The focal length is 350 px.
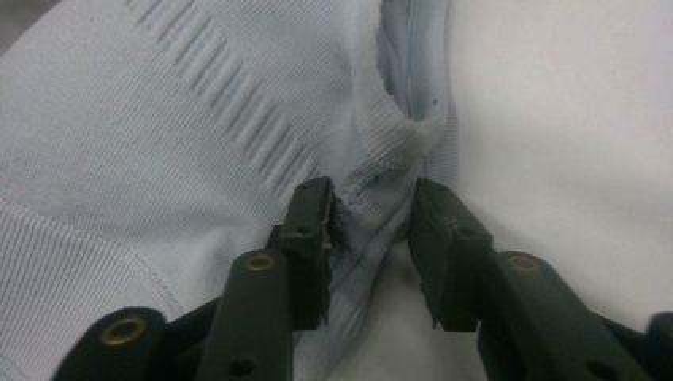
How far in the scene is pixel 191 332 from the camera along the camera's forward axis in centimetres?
6.0

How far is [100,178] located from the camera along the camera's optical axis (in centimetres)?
14.1

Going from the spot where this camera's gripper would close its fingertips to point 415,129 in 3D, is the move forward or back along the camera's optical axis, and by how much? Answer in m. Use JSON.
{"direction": "back", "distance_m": 0.022}

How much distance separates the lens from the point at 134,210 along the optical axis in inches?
5.43

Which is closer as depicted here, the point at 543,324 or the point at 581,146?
the point at 543,324

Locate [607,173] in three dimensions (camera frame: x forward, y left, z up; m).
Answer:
(0.122, -0.097, 0.006)

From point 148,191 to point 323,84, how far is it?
8.2 cm

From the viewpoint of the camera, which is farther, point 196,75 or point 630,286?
point 196,75

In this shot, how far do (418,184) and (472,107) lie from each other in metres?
0.05

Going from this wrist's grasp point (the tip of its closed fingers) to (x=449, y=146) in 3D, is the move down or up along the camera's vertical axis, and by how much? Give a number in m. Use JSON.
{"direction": "up", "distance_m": 0.023}

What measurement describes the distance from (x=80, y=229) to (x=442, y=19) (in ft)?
0.55

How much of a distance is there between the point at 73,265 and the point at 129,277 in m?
0.03

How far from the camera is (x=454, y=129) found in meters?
0.13

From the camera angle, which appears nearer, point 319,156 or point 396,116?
point 396,116

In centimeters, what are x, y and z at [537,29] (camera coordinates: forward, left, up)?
(13.9, -8.1, 6.5)

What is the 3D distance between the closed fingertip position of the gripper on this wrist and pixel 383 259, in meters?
0.02

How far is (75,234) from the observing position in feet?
0.47

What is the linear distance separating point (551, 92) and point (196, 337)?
144mm

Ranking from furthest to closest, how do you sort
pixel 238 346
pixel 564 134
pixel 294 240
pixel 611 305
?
1. pixel 564 134
2. pixel 611 305
3. pixel 294 240
4. pixel 238 346

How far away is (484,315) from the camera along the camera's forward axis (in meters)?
0.07

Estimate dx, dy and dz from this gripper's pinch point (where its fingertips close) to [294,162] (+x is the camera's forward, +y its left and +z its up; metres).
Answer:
(0.024, 0.025, 0.017)

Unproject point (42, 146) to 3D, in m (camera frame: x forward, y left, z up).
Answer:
(0.148, 0.127, 0.019)

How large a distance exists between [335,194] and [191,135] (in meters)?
0.07

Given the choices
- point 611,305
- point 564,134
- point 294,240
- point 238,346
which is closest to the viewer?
point 238,346

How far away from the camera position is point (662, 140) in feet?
0.39

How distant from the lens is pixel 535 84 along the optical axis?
134 millimetres

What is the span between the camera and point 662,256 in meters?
0.12
